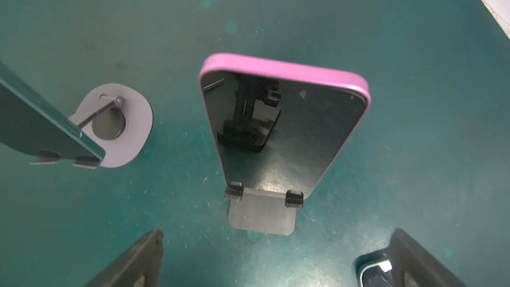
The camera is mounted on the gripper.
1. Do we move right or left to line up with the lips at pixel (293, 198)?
Pretty sure it's right.
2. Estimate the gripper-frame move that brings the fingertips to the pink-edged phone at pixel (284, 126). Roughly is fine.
Move 1 centimetre to the right, 3 centimetres up and 4 centimetres forward.
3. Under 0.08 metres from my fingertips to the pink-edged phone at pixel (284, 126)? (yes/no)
yes
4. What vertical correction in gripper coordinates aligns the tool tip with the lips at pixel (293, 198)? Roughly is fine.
For the arm to point straight at the lips at pixel (293, 198), its up/down shift in the gripper's frame is 7 centimetres down.
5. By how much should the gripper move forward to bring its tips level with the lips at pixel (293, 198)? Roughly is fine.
The lips at pixel (293, 198) is 9 centimetres ahead.
